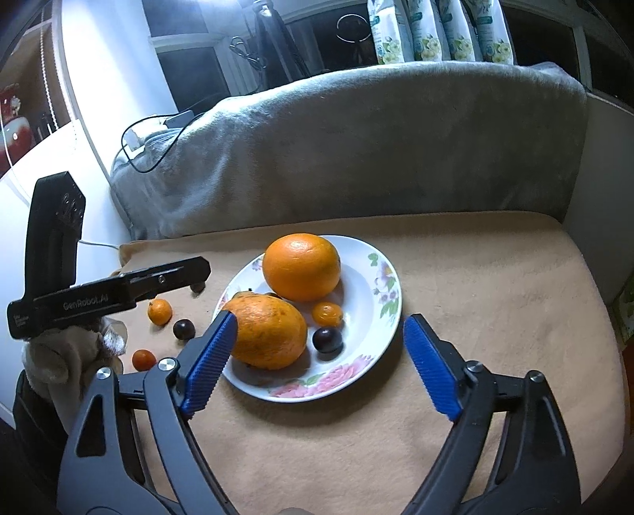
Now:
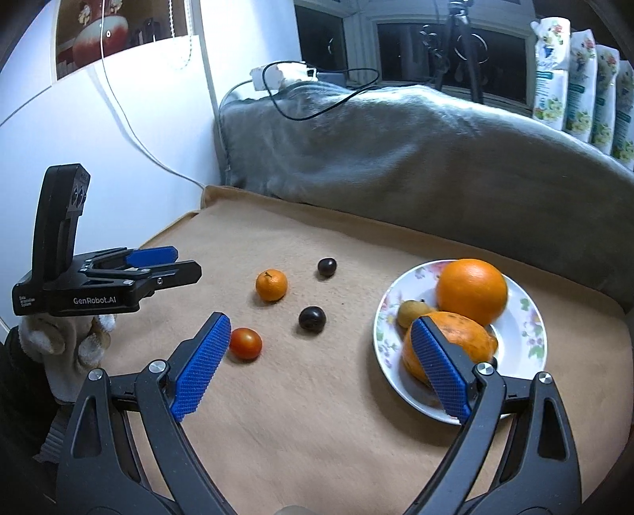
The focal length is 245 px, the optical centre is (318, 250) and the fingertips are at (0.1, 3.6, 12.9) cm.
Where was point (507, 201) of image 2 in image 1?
[328, 163]
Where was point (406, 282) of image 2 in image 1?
[245, 277]
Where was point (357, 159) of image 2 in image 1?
[198, 184]
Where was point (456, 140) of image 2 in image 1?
[253, 134]
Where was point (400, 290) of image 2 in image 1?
[238, 286]
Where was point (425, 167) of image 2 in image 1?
[240, 170]
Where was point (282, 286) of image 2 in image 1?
[164, 310]
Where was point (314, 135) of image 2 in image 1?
[165, 178]
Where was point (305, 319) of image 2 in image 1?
[176, 331]
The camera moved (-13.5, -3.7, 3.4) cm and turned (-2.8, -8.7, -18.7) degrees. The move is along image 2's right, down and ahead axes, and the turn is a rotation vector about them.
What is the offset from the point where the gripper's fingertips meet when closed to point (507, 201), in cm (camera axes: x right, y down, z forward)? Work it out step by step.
Same point in image 1: (328, 163)
Lens distortion: too large to triangulate
Depth ≈ 21.3 cm
Right of the camera ≈ 21.5 cm
Down from the camera ≈ -5.6 cm
From the fingertips = (right, down, depth) - fingertips = (21.5, -5.6, 21.3) - (0.1, 3.6, 12.9) = (21.4, -9.2, 8.4) cm
Is that point where the fingertips would close? no
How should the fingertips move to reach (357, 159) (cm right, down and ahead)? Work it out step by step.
Same point in image 1: (198, 184)
Lens distortion: too large to triangulate
Depth ≈ 29.8 cm
Right of the camera ≈ 5.0 cm
Down from the camera ≈ -11.8 cm
From the fingertips = (right, down, depth) - fingertips = (5.0, -11.8, 29.8) - (0.1, 3.6, 12.9) = (4.9, -15.4, 16.9) cm
Is that point where the fingertips would close? no
